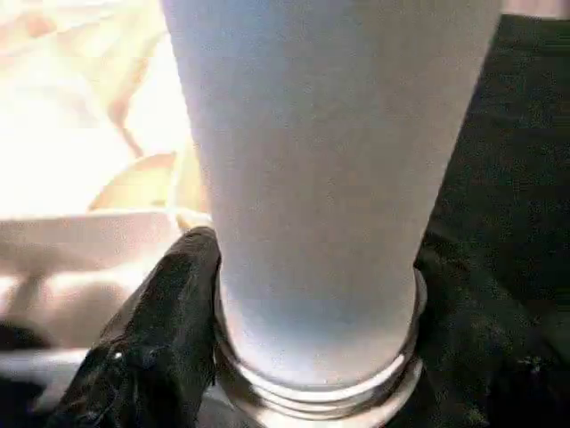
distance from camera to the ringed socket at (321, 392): 7.8cm
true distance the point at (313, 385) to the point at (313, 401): 0.3cm
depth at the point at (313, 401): 7.8cm
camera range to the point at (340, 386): 7.8cm
